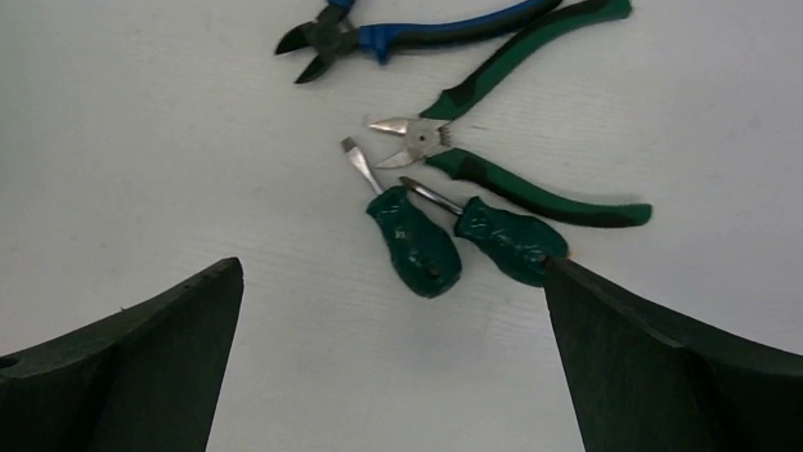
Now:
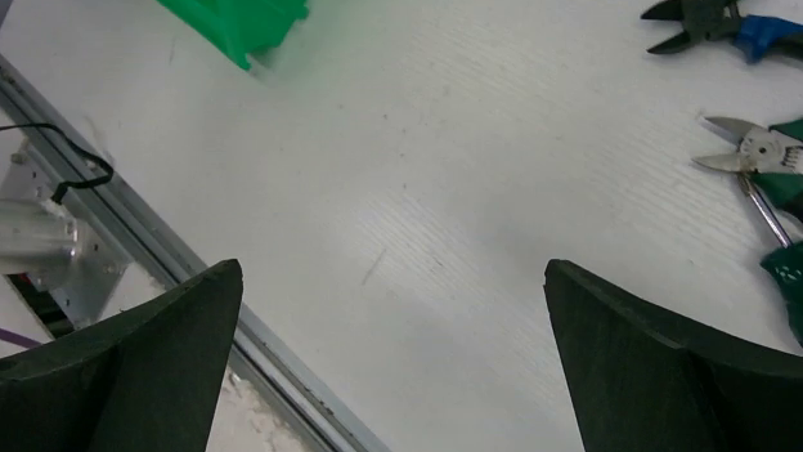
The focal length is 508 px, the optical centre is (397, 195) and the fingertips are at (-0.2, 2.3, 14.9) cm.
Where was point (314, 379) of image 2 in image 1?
out of view
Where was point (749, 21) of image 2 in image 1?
[362, 31]
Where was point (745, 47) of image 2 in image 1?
[370, 52]
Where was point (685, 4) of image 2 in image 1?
[305, 32]
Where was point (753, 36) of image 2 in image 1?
[371, 44]
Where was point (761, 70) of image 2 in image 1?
[394, 65]
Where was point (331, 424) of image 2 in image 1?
out of view
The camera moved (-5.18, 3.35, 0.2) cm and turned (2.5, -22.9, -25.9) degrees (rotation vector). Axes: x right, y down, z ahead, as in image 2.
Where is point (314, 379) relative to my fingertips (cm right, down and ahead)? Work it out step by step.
In image 1: out of view, so can't triangulate
Depth ~ 34.5 cm
Right of the camera = (x - centre x) * depth / focal length = (314 - 397) * 34.5 / 508 = -5.6 cm
Down from the camera = (y - centre y) * depth / focal length = (379 - 195) * 34.5 / 508 = 12.5 cm
From the fingertips = (right, down, depth) - fingertips = (-5.6, 12.5, 34.5) - (-0.2, 2.3, 14.9) = (-5.4, 10.2, 19.6) cm
If I closed now, would that point be between the fingertips? no
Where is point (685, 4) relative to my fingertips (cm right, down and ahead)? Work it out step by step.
In image 1: (305, 32)
Lens distortion: small
Without the rotation = (305, 32) rotated by (-2.5, 22.9, 25.9) degrees = (582, 72)
Disparity in x = 582 - 685 = -103 px
Pixels from centre = 582 - 397 = 185 px
Depth = (focal length * move right - pixels from centre * move ahead) / disparity = (508 * (-5.18) - 185 * 0.2) / (-103) = (-2631.44 - 37) / (-103) = -2668.44 / (-103) = 25.9 cm
Right of the camera ~ 14.9 cm
Down from the camera ~ -9.9 cm
From the fingertips = (right, down, depth) - fingertips = (14.9, -9.9, 25.9) - (-0.2, 2.3, 14.9) = (15.1, -12.2, 11.0) cm
If I closed now, would that point be between the fingertips? no
